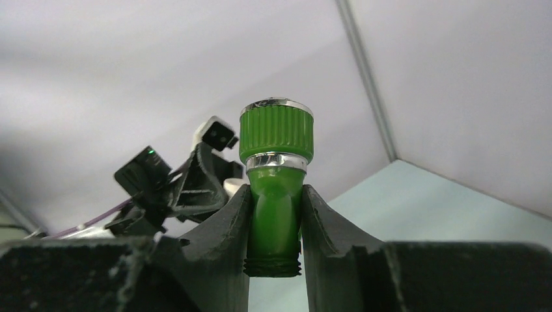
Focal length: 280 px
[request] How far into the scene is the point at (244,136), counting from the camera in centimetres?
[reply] 13.2 centimetres.
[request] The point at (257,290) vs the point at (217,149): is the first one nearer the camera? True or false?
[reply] False.
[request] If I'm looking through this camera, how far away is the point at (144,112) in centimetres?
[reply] 73.3 centimetres.
